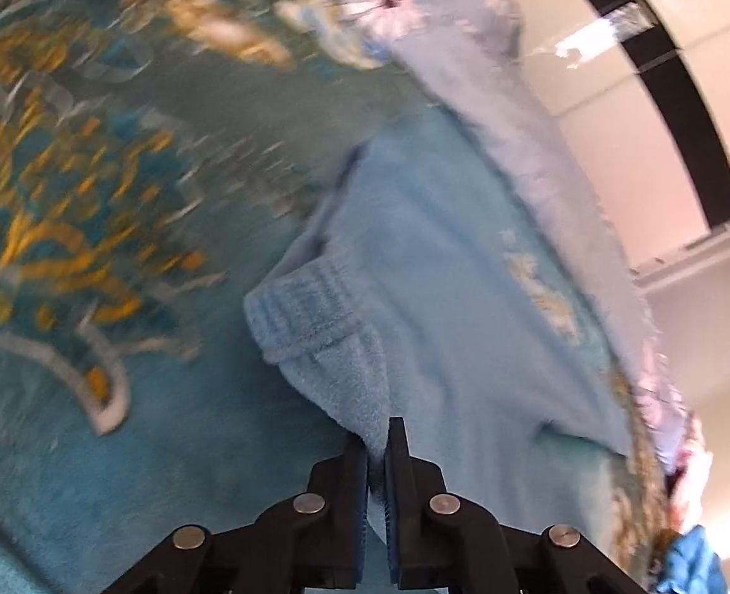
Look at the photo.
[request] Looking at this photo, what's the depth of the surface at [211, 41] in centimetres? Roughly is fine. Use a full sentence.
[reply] In this image, the depth of the surface at [211, 41] is roughly 24cm.
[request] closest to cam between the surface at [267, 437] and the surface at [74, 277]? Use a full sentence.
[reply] Comparing the surface at [267, 437] and the surface at [74, 277], the smaller distance from the camera belongs to the surface at [74, 277].
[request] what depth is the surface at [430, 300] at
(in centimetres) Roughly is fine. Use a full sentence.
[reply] The scene depth at the surface at [430, 300] is 29cm.
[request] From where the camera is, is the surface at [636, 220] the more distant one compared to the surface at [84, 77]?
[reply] yes
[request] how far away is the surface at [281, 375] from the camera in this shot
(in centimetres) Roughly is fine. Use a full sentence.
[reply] The surface at [281, 375] is at a depth of 17cm.
